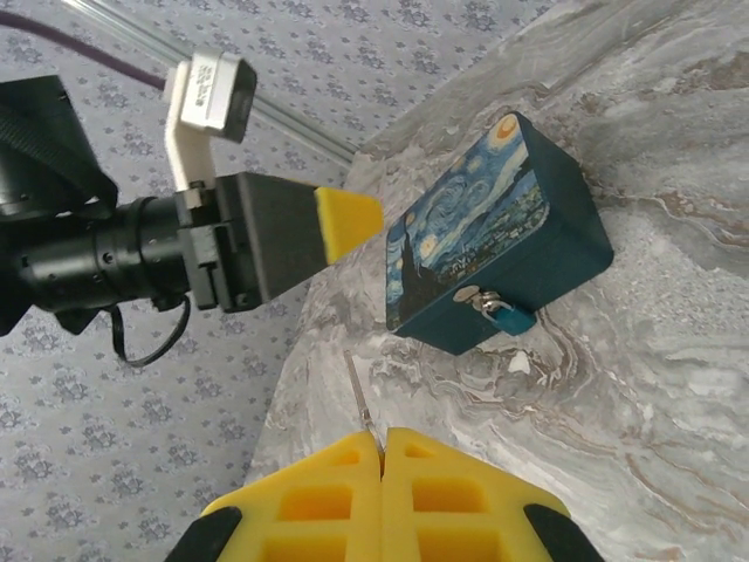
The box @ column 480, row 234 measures 19.7 centimeters across.
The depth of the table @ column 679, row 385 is 25.2 centimeters.
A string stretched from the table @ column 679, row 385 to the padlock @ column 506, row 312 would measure 12.5 centimeters.
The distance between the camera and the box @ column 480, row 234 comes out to 33.3 centimeters.
